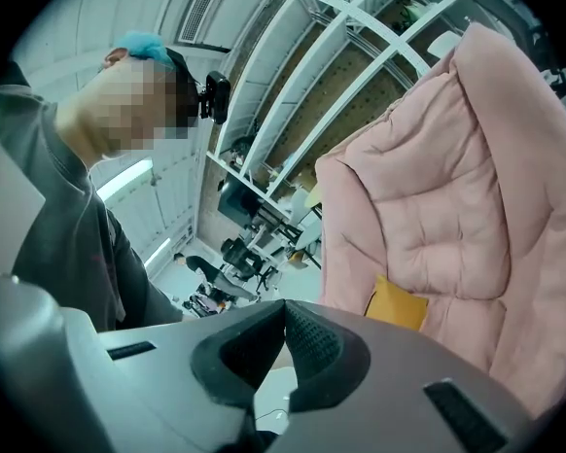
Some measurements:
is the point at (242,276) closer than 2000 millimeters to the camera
Nope.

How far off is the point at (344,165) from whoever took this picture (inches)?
~17.4 inches.

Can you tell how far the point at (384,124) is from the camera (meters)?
~0.286 meters.

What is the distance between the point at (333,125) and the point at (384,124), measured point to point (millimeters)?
~1547 millimeters.

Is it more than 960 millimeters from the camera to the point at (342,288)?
Nope.

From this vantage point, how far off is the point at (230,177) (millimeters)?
~2140 millimeters.

